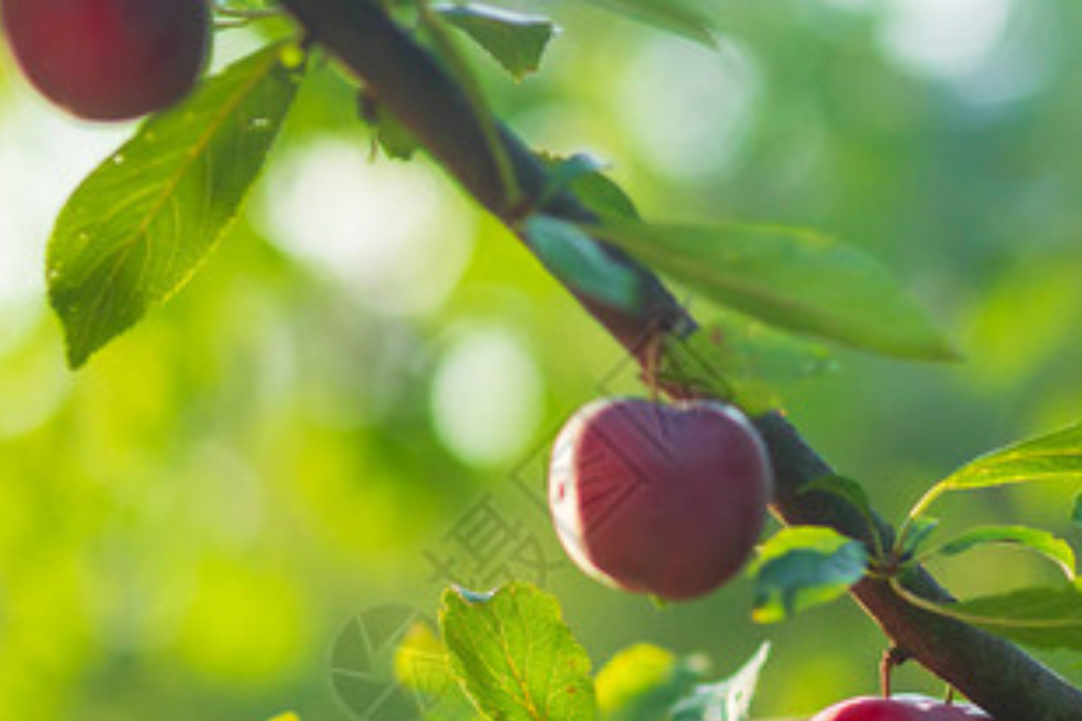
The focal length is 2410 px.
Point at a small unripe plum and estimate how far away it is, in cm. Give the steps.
Position in the image: (660, 495)
Endpoints: (551, 481), (765, 509)
Apparent size = √((765 − 551)² + (509 − 481)²) = 216 px
True size ≈ 3.4 cm
Distance from the camera = focal length × true size / apparent size = 2410 × 3.4 / 216 = 37.9 cm
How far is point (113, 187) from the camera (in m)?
0.40
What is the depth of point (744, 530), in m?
0.38
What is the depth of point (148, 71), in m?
0.37
